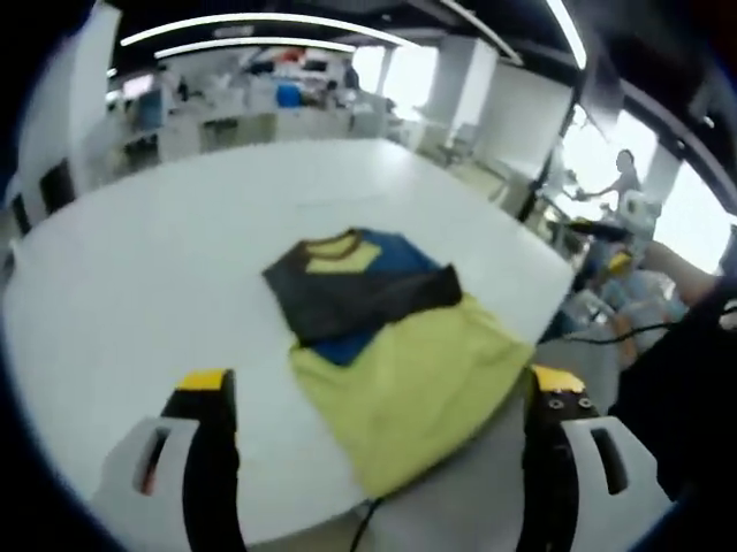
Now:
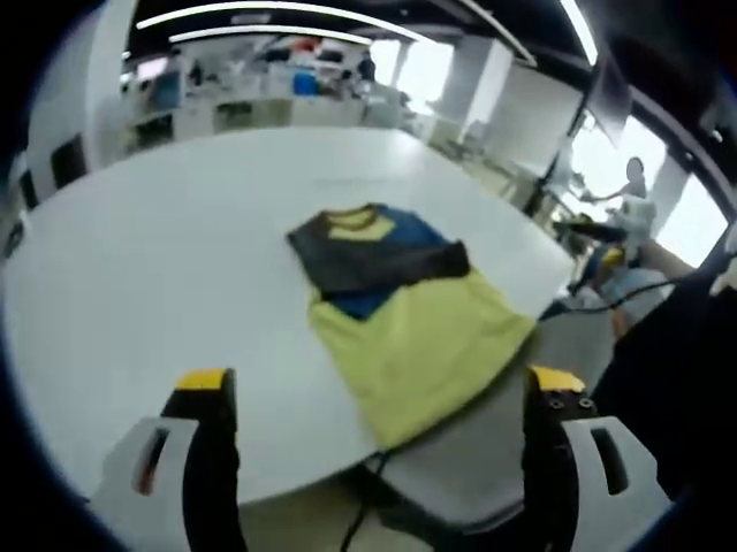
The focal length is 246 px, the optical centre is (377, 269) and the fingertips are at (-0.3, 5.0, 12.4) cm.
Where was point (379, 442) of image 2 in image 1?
[368, 492]
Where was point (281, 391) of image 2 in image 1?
[264, 446]
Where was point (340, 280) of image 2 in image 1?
[320, 322]
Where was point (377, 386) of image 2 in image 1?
[365, 437]
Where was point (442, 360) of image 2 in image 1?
[434, 401]
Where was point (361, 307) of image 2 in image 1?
[343, 352]
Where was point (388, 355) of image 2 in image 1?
[376, 402]
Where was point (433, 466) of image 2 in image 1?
[427, 514]
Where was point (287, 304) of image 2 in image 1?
[265, 351]
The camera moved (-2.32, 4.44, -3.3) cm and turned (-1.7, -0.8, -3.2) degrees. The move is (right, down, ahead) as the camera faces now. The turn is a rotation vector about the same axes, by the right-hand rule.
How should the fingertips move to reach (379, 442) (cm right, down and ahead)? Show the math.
Match in image 1: (368, 492)
Lens distortion: too large to triangulate
Depth ≈ 22.8 cm
Right of the camera ≈ 0.2 cm
Down from the camera ≈ 19.6 cm
Offset = (right, down, depth) − fingertips = (0.2, 19.6, 22.8) − (-0.3, 5.0, 12.4) = (0.5, 14.6, 10.4) cm
Between the fingers? no
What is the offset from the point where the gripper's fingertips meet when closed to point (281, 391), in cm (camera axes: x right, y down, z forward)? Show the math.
Match in image 1: (264, 446)
Lens distortion: too large to triangulate
Depth ≈ 24.6 cm
Right of the camera ≈ -11.3 cm
Down from the camera ≈ 14.3 cm
Offset = (right, down, depth) − fingertips = (-11.3, 14.3, 24.6) − (-0.3, 5.0, 12.4) = (-11.0, 9.3, 12.2) cm
Between the fingers? no
